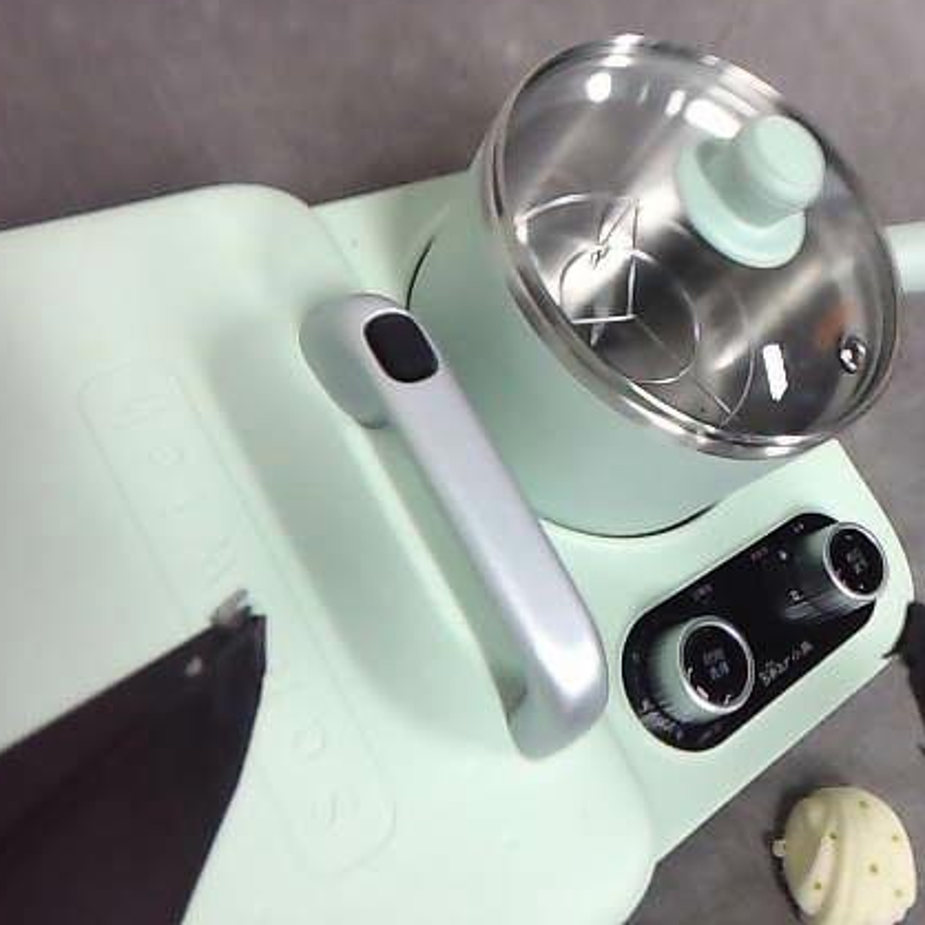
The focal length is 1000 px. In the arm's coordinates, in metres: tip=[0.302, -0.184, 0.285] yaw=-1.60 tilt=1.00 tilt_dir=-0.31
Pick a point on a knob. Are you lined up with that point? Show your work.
Knob: at (702, 664)
Spot straight below the gripper: (321, 858)
Error right in the picture ~ 0.120 m
Error up in the picture ~ 0.069 m
Picture right, in the arm's axes = (cos(yaw), sin(yaw)) = (cos(-1.60), sin(-1.60)) = (-0.029, -1.000)
Picture up, in the arm's axes = (-sin(yaw), cos(yaw)) = (1.000, -0.029)
Move = error right * picture right + error up * picture up = 0.120 * (-0.029, -1.000) + 0.069 * (1.000, -0.029) = (0.066, -0.122) m
New position = tip + move = (0.302, -0.184) + (0.066, -0.122) = (0.368, -0.306) m
Length of the move = sqrt(0.066**2 + (-0.122)**2) = 0.139 m
Lined up (within 0.02 m)? 0.139 >= 0.02, so no
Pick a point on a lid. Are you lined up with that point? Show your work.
Lid: at (773, 306)
Spot straight below the gripper: (321, 858)
Error right in the picture ~ 0.124 m
Error up in the picture ~ 0.182 m
Picture right, in the arm's axes = (cos(yaw), sin(yaw)) = (cos(-1.60), sin(-1.60)) = (-0.029, -1.000)
Picture up, in the arm's axes = (-sin(yaw), cos(yaw)) = (1.000, -0.029)
Move = error right * picture right + error up * picture up = 0.124 * (-0.029, -1.000) + 0.182 * (1.000, -0.029) = (0.178, -0.129) m
New position = tip + move = (0.302, -0.184) + (0.178, -0.129) = (0.480, -0.313) m
Length of the move = sqrt(0.178**2 + (-0.129)**2) = 0.220 m
Lined up (within 0.02 m)? 0.220 >= 0.02, so no
